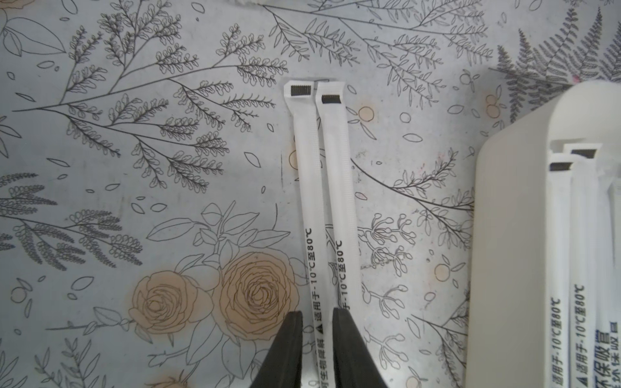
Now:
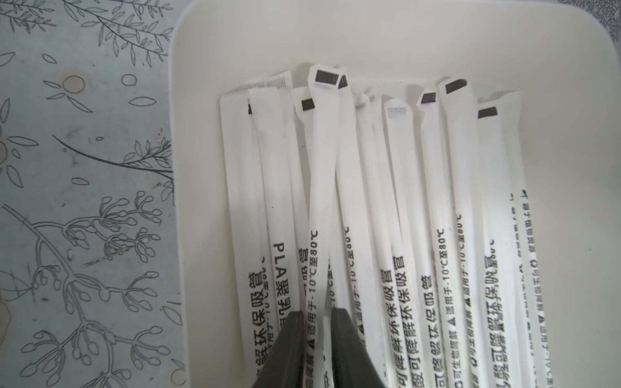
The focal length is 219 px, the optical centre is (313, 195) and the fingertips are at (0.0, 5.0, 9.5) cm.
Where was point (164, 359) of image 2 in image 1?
[403, 365]
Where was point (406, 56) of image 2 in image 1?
out of view
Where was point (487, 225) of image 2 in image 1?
out of view
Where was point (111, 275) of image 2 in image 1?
[373, 281]
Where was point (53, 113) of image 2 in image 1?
[349, 135]
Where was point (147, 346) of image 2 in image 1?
[391, 350]
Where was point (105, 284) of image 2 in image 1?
[368, 288]
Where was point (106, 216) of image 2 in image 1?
[375, 229]
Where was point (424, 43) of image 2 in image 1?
out of view
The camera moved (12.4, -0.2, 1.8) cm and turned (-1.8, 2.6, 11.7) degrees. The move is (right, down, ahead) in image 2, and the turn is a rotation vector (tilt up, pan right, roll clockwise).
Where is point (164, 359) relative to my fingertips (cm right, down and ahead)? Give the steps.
In image 1: (403, 365)
Lens distortion: small
Corrected for the turn = (403, 365) rotated by (1.8, -2.6, -11.7) degrees = (420, 331)
Parallax in x = 420 - 164 = 256 px
Pixels from centre = 420 - 313 = 107 px
Depth = (focal length * move right - pixels from centre * move ahead) / parallax = (219 * 12.4 - 107 * 1.8) / 256 = (2715.6 - 192.6) / 256 = 2523 / 256 = 9.9 cm
Right of the camera: about -6.8 cm
Down from the camera: about 7.0 cm
Offset = (right, down, depth) - fingertips = (-6.8, 7.0, 9.9) - (0.0, 5.0, 9.5) = (-6.8, 2.0, 0.4) cm
Is that point where the fingertips would close? no
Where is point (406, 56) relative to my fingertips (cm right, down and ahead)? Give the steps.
In image 1: out of view, so can't triangulate
Estimated depth: about 10.8 cm
Right of the camera: about 4.6 cm
Down from the camera: about -6.4 cm
Offset = (right, down, depth) - fingertips = (4.6, -6.4, 10.8) - (0.0, 5.0, 9.5) = (4.6, -11.4, 1.3) cm
Is that point where the fingertips would close? no
